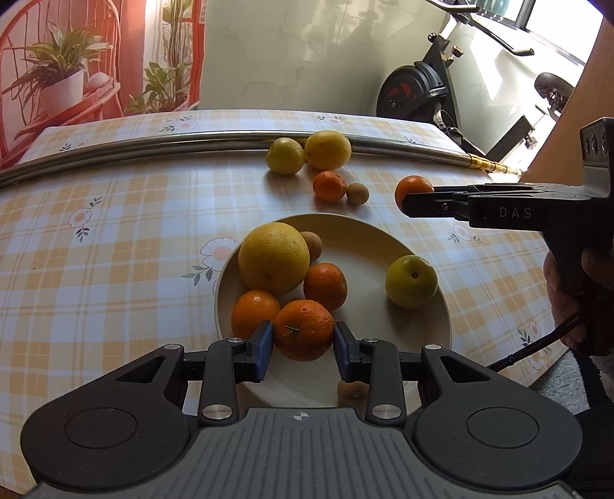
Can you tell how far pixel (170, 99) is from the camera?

about 86.2 cm

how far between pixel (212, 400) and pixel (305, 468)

about 3.2 cm

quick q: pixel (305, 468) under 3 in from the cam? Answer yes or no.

yes

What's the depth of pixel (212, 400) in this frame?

about 6.5 cm

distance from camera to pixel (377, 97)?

about 144.8 cm

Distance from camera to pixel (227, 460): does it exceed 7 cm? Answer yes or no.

no

